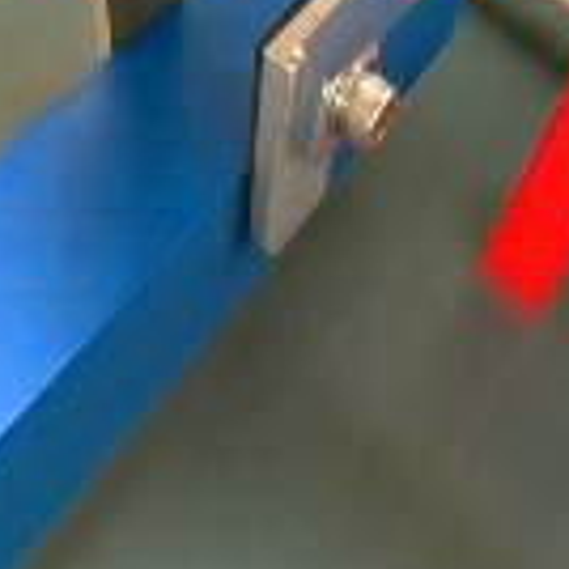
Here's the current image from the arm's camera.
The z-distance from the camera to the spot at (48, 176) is 12cm.
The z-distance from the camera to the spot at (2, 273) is 11cm.
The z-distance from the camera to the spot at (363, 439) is 18cm.
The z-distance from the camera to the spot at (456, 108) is 25cm.
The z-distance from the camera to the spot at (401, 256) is 21cm.
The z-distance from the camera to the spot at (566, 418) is 20cm.
